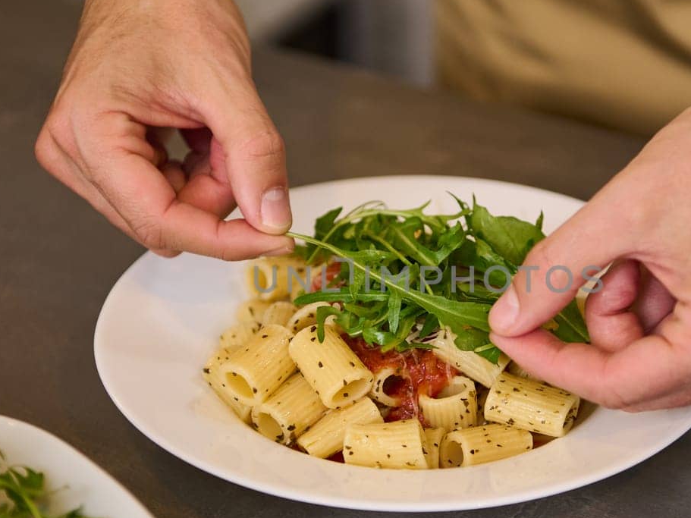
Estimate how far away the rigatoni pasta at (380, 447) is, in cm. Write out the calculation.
Edge pixels: (342, 448), (424, 448)
Real size ≈ 2.9 cm
Apparent size = 424 − 342 = 82 px
Focal length ≈ 1520 px
Depth = focal length × real size / apparent size = 1520 × 2.9 / 82 = 53.8 cm
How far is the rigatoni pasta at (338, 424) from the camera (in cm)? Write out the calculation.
Edge pixels: (304, 451), (375, 403)
Real size ≈ 3.1 cm
Apparent size = √((375 − 304)² + (451 − 403)²) = 86 px
Depth = focal length × real size / apparent size = 1520 × 3.1 / 86 = 54.8 cm
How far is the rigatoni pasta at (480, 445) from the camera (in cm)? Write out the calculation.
Edge pixels: (439, 452), (532, 435)
Real size ≈ 3.4 cm
Apparent size = √((532 − 439)² + (452 − 435)²) = 95 px
Depth = focal length × real size / apparent size = 1520 × 3.4 / 95 = 54.4 cm
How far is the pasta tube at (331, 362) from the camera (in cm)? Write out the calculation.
Edge pixels: (304, 328), (356, 401)
Real size ≈ 3.3 cm
Apparent size = √((356 − 304)² + (401 − 328)²) = 90 px
Depth = focal length × real size / apparent size = 1520 × 3.3 / 90 = 55.7 cm
